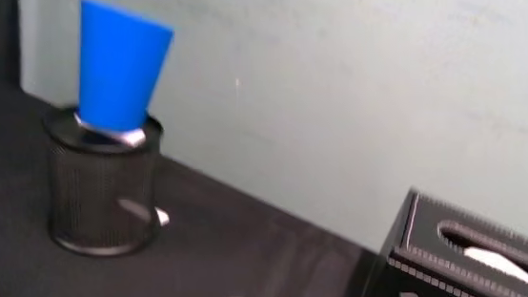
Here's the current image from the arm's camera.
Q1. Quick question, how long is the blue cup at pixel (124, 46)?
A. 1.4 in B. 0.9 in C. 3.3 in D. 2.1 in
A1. C

